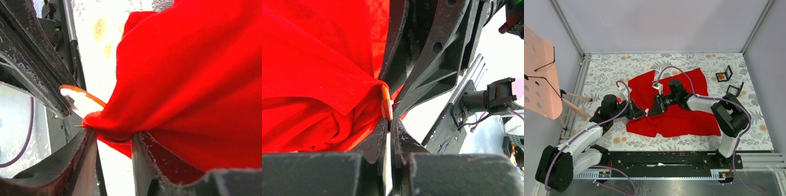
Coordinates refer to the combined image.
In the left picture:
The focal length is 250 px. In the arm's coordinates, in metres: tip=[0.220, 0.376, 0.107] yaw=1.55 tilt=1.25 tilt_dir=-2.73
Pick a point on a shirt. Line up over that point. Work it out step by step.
Shirt: pixel (243, 68)
Going straight down, the gripper lands at: (206, 127)
Gap right in the image ≈ 0.056 m
Gap up in the image ≈ 0.031 m
Image right, in the arm's axes = (cos(yaw), sin(yaw)) = (cos(1.55), sin(1.55)) = (0.021, 1.000)
Image up, in the arm's axes = (-sin(yaw), cos(yaw)) = (-1.000, 0.021)
Move = gap right * image right + gap up * image up = 0.056 * (0.021, 1.000) + 0.031 * (-1.000, 0.021) = (-0.030, 0.057) m
New position = tip + move = (0.220, 0.376) + (-0.030, 0.057) = (0.190, 0.433) m
Length of the move = sqrt((-0.030)^2 + 0.057^2) = 0.064 m
Already lined up (within 0.02 m)? 0.064 >= 0.02, so no
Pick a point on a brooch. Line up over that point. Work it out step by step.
Brooch: pixel (84, 94)
Going straight down, the gripper lands at: (206, 127)
Gap right in the image ≈ 0.012 m (measured in the arm's xy plane; from this camera angle, the point appears left of the landing spot)
Gap up in the image ≈ 0.014 m
Image right, in the arm's axes = (cos(yaw), sin(yaw)) = (cos(1.55), sin(1.55)) = (0.021, 1.000)
Image up, in the arm's axes = (-sin(yaw), cos(yaw)) = (-1.000, 0.021)
Move = gap right * image right + gap up * image up = 0.012 * (0.021, 1.000) + 0.014 * (-1.000, 0.021) = (-0.014, 0.012) m
New position = tip + move = (0.220, 0.376) + (-0.014, 0.012) = (0.206, 0.388) m
Length of the move = sqrt((-0.014)^2 + 0.012^2) = 0.018 m
Already lined up (within 0.02 m)? 0.018 < 0.02, so yes
